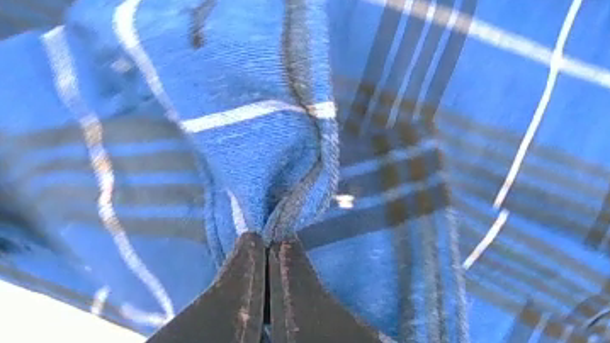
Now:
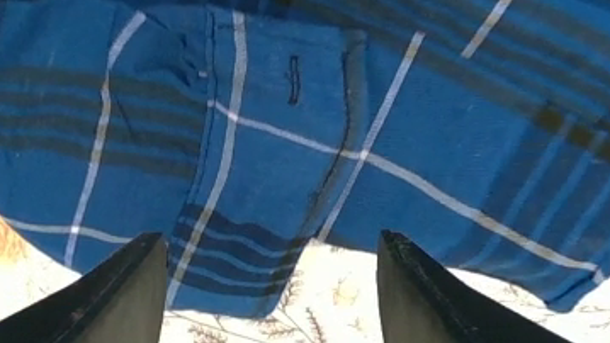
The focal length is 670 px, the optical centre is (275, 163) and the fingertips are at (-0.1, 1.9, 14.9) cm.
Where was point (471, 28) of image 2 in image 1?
[470, 246]
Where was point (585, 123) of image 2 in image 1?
[556, 319]
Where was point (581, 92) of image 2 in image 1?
[553, 296]
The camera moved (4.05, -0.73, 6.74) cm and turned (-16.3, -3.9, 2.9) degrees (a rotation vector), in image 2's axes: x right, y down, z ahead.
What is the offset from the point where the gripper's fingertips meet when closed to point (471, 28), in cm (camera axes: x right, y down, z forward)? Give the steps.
Same point in image 1: (470, 246)
Lens distortion: small
Without the rotation = (470, 246) rotated by (16.3, 3.9, -2.9) degrees = (522, 42)
Disparity in x = 522 − 471 = 51 px
Pixels from centre = 522 − 275 = 247 px
Depth = (focal length × move right − pixels from centre × move ahead) / disparity = (670 × 4.05 − 247 × 6.74) / 51 = (2713.5 − 1664.78) / 51 = 1048.72 / 51 = 20.6 cm
Right of the camera = (x − centre x) × depth / focal length = (471 − 275) × 20.6 / 670 = 6.0 cm
Down from the camera = (y − centre y) × depth / focal length = (28 − 163) × 20.6 / 670 = -4.2 cm
Offset = (right, down, depth) − fingertips = (6.0, -4.2, 20.6) − (-0.1, 1.9, 14.9) = (6.1, -6.1, 5.7) cm
Would closing now pinch that exact spot? no
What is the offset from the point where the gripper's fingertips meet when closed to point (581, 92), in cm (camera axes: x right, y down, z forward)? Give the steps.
Same point in image 1: (553, 296)
Lens distortion: small
Without the rotation = (553, 296) rotated by (16.3, 3.9, -2.9) degrees = (606, 89)
Disparity in x = 606 − 581 = 25 px
Pixels from centre = 606 − 275 = 331 px
Depth = (focal length × move right − pixels from centre × move ahead) / disparity = (670 × 4.05 − 331 × 6.74) / 25 = (2713.5 − 2230.94) / 25 = 482.56 / 25 = 19.3 cm
Right of the camera = (x − centre x) × depth / focal length = (581 − 275) × 19.3 / 670 = 8.8 cm
Down from the camera = (y − centre y) × depth / focal length = (92 − 163) × 19.3 / 670 = -2.0 cm
Offset = (right, down, depth) − fingertips = (8.8, -2.0, 19.3) − (-0.1, 1.9, 14.9) = (8.9, -3.9, 4.4) cm
Would closing now pinch that exact spot? no
